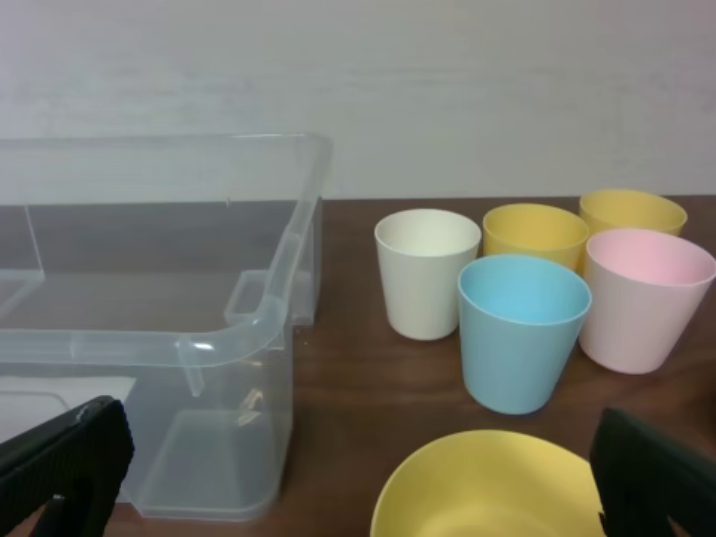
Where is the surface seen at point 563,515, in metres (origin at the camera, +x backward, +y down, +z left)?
(-0.236, 0.120, -0.100)

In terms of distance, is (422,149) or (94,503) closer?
(94,503)

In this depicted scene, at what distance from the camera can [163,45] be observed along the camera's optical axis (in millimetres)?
521

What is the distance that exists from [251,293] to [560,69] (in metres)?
0.41

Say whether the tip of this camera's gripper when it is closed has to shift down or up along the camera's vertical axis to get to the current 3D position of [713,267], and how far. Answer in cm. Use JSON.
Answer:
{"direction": "up", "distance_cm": 3.5}

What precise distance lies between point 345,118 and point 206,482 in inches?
16.97

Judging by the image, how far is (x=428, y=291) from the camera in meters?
0.34

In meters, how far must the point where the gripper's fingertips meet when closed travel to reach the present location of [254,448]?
0.15

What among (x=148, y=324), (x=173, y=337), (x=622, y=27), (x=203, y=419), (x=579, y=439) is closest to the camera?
(x=173, y=337)

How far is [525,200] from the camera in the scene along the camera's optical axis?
0.60m

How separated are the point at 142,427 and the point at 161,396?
0.03 meters

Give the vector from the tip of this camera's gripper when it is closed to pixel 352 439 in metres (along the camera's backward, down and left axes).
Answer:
(-0.204, 0.071, 0.002)

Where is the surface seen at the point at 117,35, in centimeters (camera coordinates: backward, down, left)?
(-51.7, -25.3, 26.1)

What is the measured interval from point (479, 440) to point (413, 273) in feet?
0.41

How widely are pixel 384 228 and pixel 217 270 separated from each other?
0.18m

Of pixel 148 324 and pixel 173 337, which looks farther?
pixel 148 324

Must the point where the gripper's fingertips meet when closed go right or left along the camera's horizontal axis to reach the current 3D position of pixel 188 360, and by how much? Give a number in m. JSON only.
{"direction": "left", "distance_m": 0.060}

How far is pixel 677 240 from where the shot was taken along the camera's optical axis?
1.082ft

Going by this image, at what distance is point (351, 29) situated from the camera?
0.51 m

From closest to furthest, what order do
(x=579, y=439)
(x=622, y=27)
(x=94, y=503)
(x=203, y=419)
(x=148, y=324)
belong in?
(x=94, y=503)
(x=203, y=419)
(x=579, y=439)
(x=148, y=324)
(x=622, y=27)

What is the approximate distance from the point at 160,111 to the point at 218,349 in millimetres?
475

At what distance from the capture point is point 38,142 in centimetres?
39.8

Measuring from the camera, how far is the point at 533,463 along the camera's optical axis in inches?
9.40

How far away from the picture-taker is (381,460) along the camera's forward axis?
28.5 centimetres

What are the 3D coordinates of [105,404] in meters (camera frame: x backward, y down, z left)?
(-0.093, 0.026, 0.049)

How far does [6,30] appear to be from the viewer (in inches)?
20.42
